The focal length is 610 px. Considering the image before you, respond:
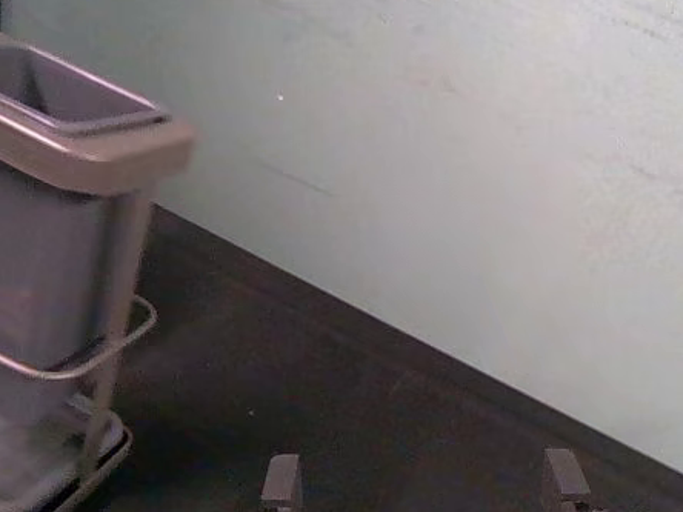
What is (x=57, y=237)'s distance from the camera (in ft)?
0.631

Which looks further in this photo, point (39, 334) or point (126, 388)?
point (126, 388)

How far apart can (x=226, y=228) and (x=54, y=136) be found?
2.182 ft

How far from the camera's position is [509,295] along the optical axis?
719 millimetres

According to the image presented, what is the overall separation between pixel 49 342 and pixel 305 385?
0.180 m

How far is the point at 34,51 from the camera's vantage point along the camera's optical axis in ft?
0.723

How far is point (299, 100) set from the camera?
730 mm

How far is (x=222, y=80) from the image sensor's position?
0.757m

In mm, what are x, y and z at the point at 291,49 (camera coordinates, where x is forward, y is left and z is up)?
(713, 58, 242)

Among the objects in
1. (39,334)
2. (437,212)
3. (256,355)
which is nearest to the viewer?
(39,334)

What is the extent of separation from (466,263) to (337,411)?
0.405m

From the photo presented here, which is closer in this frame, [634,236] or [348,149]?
[634,236]

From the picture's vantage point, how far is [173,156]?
20.0 centimetres

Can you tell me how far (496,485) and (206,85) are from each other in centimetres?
60.2

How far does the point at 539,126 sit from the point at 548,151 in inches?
1.13

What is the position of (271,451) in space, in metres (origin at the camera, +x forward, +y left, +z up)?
(0.320, 0.036, -0.102)

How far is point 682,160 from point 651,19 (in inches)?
5.75

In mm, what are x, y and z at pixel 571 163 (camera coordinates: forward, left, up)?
(642, -250, 100)

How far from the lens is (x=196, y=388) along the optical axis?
34.0 cm

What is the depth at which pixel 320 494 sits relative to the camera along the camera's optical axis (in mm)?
308

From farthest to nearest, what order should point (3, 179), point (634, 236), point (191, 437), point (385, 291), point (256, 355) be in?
point (385, 291) > point (634, 236) > point (256, 355) > point (191, 437) > point (3, 179)

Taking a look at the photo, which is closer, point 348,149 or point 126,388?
point 126,388

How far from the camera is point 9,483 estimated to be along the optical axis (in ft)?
0.787
